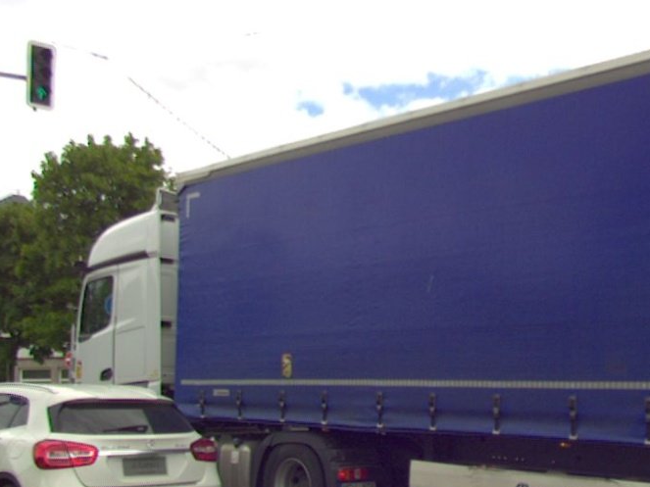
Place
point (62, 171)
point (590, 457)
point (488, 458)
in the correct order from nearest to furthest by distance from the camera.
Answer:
point (590, 457) → point (488, 458) → point (62, 171)

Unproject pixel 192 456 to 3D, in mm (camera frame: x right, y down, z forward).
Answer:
(-982, 1545, 7343)

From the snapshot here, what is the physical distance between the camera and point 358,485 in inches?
380

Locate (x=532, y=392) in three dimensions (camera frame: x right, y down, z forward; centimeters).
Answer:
(167, 115, 766)

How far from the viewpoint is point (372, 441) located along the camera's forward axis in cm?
1027

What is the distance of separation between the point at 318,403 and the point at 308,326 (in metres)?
0.76

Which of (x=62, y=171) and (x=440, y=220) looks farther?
(x=62, y=171)

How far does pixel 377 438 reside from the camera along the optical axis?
8887mm

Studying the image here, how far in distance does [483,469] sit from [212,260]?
5087 mm

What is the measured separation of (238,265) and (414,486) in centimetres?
336

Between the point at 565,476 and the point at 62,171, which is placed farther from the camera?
the point at 62,171

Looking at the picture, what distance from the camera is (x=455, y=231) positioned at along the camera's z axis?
27.9ft

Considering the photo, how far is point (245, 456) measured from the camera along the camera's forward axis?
767 centimetres

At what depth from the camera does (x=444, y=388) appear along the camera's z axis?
8403 millimetres

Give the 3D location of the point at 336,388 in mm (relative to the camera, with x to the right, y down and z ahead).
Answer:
(121, 1375, 9495)

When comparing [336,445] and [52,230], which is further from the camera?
[52,230]

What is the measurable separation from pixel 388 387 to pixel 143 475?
8.70 feet

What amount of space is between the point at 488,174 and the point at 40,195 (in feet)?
106

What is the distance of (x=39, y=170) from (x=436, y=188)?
31.6m

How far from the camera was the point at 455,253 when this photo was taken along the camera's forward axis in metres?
8.49

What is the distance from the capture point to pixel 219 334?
11.1 metres

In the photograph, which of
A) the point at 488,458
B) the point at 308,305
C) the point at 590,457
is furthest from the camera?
the point at 308,305

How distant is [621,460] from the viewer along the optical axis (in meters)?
7.42
